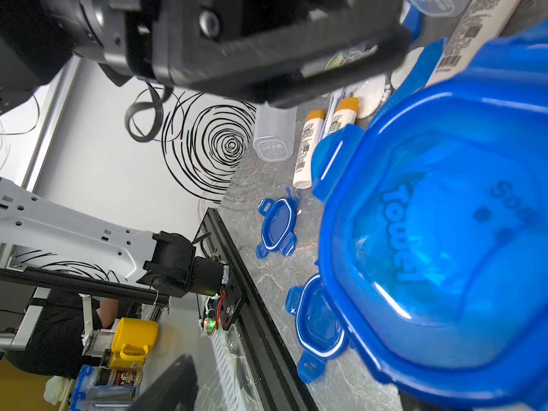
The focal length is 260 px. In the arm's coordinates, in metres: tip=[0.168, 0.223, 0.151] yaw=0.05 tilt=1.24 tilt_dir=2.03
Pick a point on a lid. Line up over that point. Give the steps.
Lid: at (319, 329)
Spot straight below the gripper: (464, 384)
Offset right in the picture ≈ -0.133 m
Offset up in the picture ≈ 0.053 m
Picture right, in the arm's axes = (cos(yaw), sin(yaw)) = (cos(0.05), sin(0.05)) = (0.999, 0.050)
Picture up, in the arm's axes = (-sin(yaw), cos(yaw)) = (-0.050, 0.999)
Move = offset right × picture right + offset up × picture up = -0.133 × (0.999, 0.050) + 0.053 × (-0.050, 0.999) = (-0.136, 0.046) m
Target = tip + move = (0.168, 0.223) + (-0.136, 0.046) = (0.032, 0.269) m
Distance to move = √((-0.136)² + 0.046²) = 0.144 m
Lined up to begin with (within 0.02 m)? 0.144 ≥ 0.02, so no
